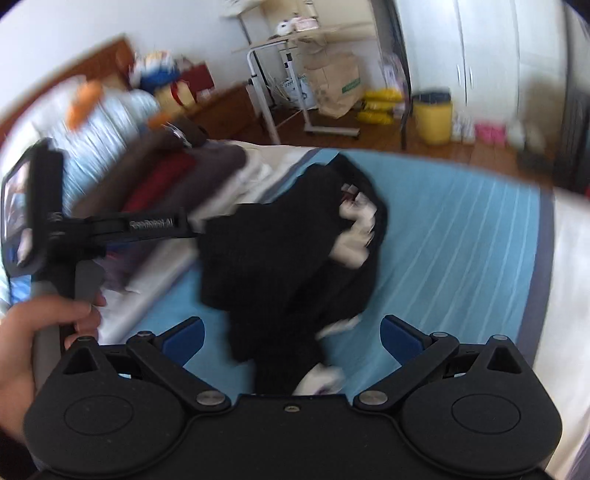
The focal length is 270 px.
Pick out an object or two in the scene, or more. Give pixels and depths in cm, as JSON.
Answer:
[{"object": "black garment", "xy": [295, 259], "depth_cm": 27.2}, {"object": "bed", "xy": [460, 237], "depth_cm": 33.4}]

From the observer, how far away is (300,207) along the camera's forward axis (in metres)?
0.349

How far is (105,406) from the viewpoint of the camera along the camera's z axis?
44mm

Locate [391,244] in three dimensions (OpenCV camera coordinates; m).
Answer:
(0.140, -0.014, 0.367)

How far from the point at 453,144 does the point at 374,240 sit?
4.344 feet

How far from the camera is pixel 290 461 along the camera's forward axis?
0.128 ft

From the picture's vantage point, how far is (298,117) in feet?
5.233

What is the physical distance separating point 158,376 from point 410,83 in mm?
1754

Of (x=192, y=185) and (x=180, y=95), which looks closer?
(x=192, y=185)

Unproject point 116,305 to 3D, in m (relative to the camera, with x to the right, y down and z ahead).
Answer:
(-0.345, 0.100, 0.455)

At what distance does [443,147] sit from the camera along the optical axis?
48.38 inches

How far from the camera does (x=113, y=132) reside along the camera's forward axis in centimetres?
55.3

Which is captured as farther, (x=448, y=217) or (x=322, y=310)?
(x=448, y=217)

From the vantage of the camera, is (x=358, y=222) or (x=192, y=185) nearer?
(x=358, y=222)

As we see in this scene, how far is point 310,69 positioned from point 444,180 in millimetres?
1214

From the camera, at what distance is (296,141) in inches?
60.15

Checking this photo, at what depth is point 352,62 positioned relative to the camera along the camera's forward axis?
1.263m

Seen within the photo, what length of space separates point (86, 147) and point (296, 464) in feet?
2.558
